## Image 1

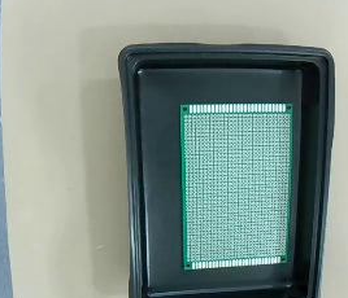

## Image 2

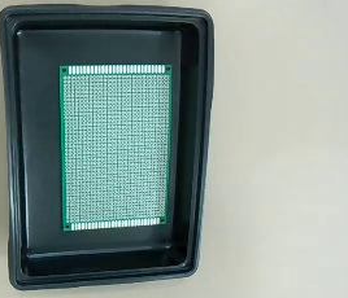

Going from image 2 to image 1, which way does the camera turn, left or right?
left

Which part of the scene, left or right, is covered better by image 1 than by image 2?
left

